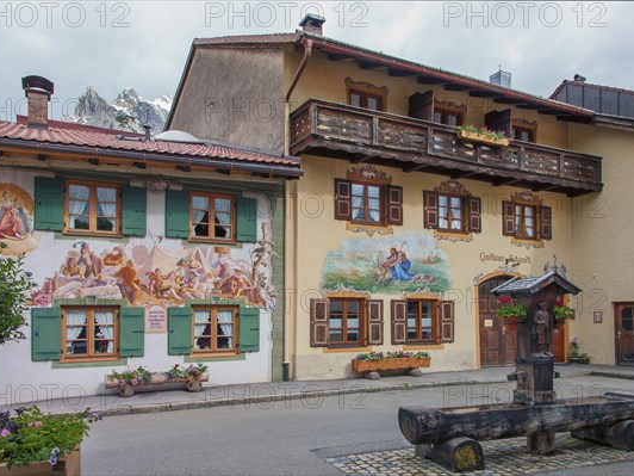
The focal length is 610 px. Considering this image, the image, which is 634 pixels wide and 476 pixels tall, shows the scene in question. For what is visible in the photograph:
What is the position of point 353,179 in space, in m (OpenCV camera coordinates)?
(0.96, -1.55, 16.10)

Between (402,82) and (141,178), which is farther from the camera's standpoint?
(402,82)

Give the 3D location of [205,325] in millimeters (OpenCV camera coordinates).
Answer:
(-2559, 1998, 13997)

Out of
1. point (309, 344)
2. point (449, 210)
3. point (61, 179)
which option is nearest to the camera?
point (61, 179)

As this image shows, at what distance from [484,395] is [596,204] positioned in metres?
9.61

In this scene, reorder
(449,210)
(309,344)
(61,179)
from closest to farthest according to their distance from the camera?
(61,179), (309,344), (449,210)

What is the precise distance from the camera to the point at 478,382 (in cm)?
1535

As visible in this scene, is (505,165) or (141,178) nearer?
(141,178)

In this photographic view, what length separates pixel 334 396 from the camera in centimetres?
1320

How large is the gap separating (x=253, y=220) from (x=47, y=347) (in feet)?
17.2

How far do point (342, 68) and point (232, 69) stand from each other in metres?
3.81

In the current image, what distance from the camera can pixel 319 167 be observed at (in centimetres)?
1563

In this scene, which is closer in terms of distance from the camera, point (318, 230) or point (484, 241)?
point (318, 230)

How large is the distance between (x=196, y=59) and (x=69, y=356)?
1219 cm

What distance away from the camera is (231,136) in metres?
18.5

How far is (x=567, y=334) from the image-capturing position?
20.1 metres

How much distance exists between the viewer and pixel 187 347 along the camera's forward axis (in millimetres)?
13578

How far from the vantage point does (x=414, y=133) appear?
15856 mm

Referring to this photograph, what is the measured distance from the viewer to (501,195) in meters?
18.7

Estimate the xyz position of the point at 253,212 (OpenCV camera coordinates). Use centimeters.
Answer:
(-153, -60, 1460)

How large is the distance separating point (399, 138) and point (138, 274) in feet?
23.8

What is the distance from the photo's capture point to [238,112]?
18034 mm

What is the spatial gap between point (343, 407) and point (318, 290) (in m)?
4.01
